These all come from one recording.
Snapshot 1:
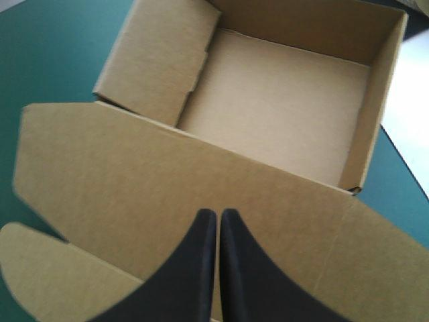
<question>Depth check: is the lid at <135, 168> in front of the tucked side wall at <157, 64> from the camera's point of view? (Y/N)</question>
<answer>Y.</answer>
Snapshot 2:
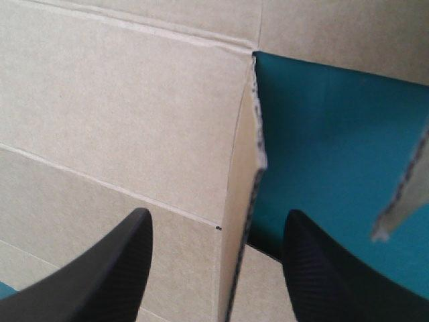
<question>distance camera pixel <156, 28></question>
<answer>Approx. 157 mm.</answer>
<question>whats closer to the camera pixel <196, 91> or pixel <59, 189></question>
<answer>Pixel <196, 91>.</answer>
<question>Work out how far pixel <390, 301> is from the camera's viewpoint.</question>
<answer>Approx. 67 mm.</answer>
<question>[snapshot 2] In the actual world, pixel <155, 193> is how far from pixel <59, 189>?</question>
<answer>Approx. 94 mm.</answer>
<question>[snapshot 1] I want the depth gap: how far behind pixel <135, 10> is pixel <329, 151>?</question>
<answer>Approx. 70 mm.</answer>
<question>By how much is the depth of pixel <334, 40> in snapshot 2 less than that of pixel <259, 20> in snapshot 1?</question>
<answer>302 mm.</answer>
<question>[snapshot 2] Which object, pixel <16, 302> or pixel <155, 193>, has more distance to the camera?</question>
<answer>Pixel <155, 193>.</answer>
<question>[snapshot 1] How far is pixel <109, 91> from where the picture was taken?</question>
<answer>Approx. 325 mm.</answer>
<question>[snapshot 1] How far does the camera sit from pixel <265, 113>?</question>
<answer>Approx. 436 mm.</answer>
